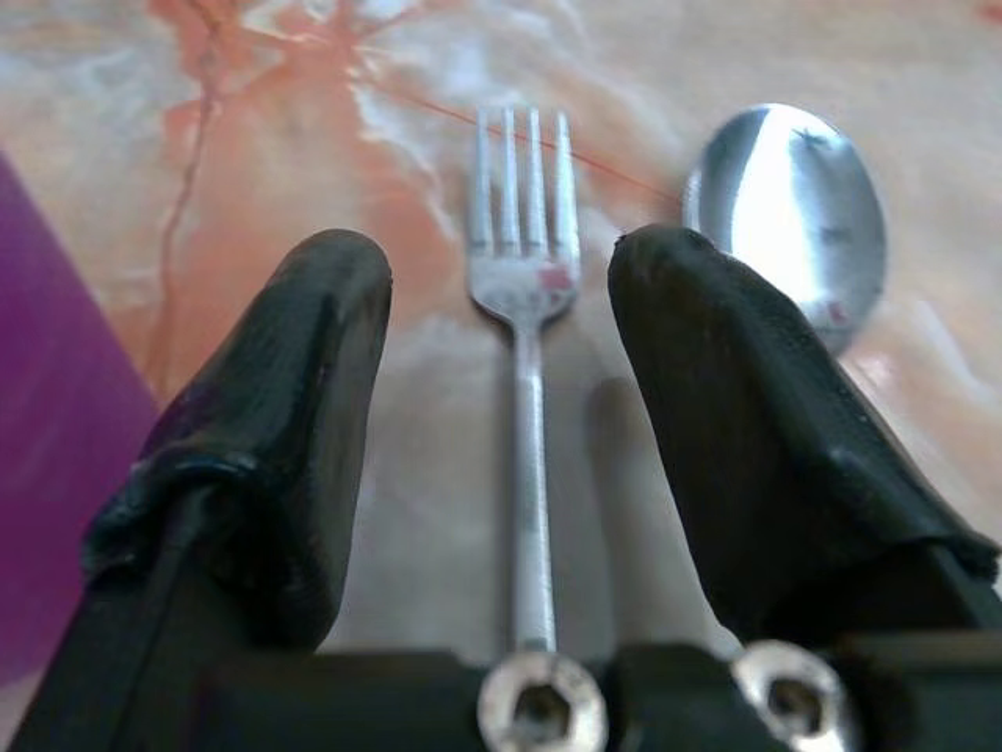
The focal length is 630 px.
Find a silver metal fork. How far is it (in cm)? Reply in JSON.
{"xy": [525, 392], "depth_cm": 11.2}
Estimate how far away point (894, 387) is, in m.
0.11
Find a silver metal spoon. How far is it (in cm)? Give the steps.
Pixel: (789, 212)
Edge pixels: (714, 137), (883, 284)
Span in the image = √((883 - 714)² + (284 - 137)²) = 224 px
Actual span ≈ 4.3 cm
Depth = focal length · actual span / span in the image = 630 · 4.3 / 224 = 12.1 cm
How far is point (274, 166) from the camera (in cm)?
15.8
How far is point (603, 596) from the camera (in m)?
0.09
